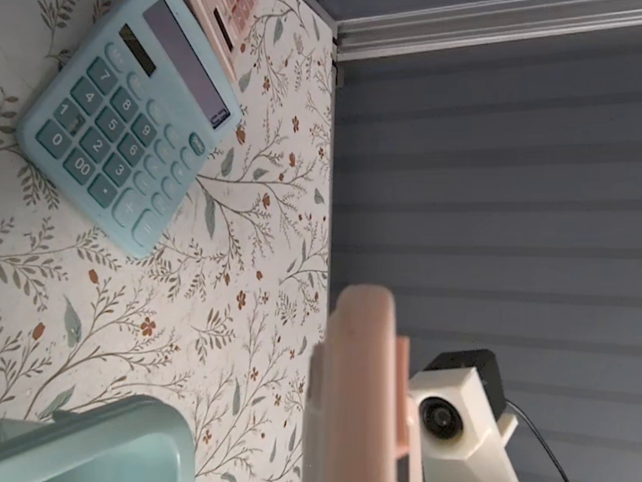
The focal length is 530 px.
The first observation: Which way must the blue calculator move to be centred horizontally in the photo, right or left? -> Right.
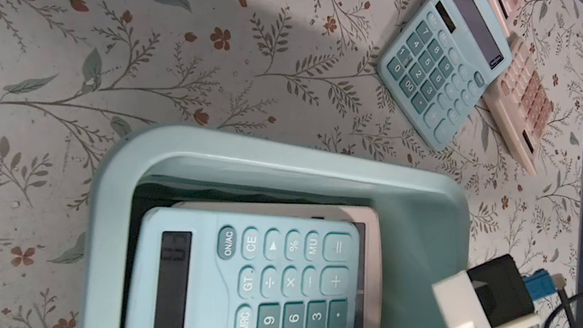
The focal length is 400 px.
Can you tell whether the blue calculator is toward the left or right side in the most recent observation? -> Right.
